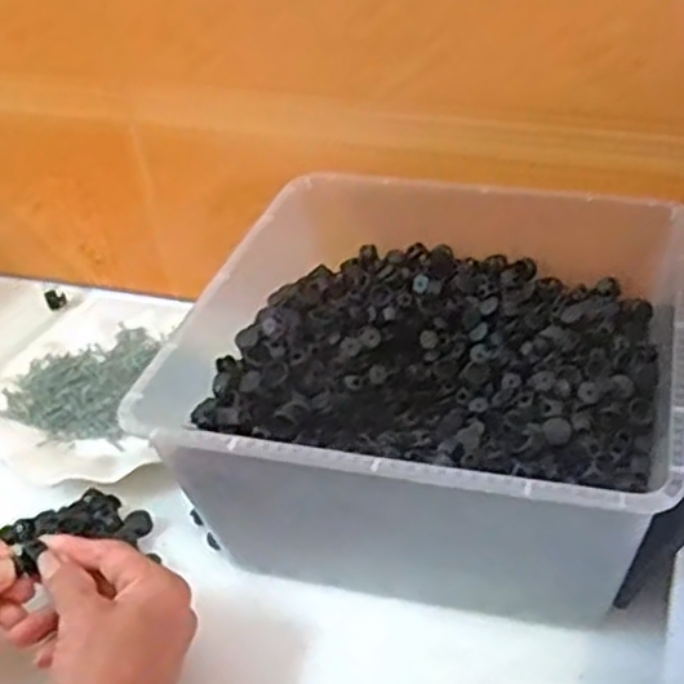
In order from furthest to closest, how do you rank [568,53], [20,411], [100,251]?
1. [100,251]
2. [20,411]
3. [568,53]

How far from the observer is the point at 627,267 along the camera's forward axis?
64.9cm

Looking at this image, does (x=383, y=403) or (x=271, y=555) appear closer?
(x=271, y=555)

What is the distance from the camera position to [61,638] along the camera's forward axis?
470 mm

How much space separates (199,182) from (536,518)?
46.0cm

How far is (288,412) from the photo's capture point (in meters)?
0.550

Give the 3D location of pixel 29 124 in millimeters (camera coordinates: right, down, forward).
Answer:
(-264, -185, 794)

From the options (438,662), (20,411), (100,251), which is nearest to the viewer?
(438,662)

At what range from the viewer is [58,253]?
872 mm

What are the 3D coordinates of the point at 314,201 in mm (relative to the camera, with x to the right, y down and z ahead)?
(-20, -108, 691)

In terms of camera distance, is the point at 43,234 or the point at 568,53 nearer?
the point at 568,53

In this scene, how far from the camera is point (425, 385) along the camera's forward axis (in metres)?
0.623

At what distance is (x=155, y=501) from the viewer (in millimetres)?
619

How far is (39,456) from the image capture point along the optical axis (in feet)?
2.203

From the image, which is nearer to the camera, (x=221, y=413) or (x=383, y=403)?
(x=221, y=413)

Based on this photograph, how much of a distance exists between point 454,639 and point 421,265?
11.21 inches

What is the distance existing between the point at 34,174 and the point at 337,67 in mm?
331

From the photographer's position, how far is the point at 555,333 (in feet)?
1.919

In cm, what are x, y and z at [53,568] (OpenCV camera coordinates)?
(-16.2, 12.9, 51.2)

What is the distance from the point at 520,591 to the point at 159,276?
1.605 ft

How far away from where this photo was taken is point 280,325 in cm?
60.0

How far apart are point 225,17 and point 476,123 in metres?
0.194

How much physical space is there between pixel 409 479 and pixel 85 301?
20.70 inches
